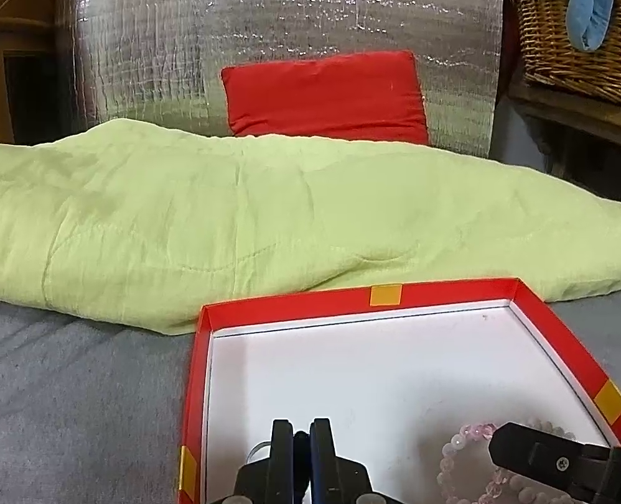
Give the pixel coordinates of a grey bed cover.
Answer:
(15,434)

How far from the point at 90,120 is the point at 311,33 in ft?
1.774

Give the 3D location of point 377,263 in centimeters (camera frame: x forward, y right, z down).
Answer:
(30.7, 5.4, 0.9)

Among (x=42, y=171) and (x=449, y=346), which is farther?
(x=42, y=171)

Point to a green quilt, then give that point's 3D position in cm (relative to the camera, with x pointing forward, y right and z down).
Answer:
[233, 216], at (30.6, -6.2, -3.0)

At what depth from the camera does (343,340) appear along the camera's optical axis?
26.9cm

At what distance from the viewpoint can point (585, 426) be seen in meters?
0.190

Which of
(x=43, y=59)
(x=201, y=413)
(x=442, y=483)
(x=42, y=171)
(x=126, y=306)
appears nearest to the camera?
(x=442, y=483)

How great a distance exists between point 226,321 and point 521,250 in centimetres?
26.9

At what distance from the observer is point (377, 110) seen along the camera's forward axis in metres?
0.737

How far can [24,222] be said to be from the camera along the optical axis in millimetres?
241

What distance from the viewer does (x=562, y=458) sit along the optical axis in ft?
0.323

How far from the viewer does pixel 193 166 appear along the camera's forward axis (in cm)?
36.3

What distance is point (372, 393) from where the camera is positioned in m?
0.224

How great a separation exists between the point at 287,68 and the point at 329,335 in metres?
0.656

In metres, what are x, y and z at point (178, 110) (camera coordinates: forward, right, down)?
(0.805, -0.293, -0.339)

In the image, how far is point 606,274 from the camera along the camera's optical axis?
1.063 feet

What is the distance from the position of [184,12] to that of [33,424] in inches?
32.71
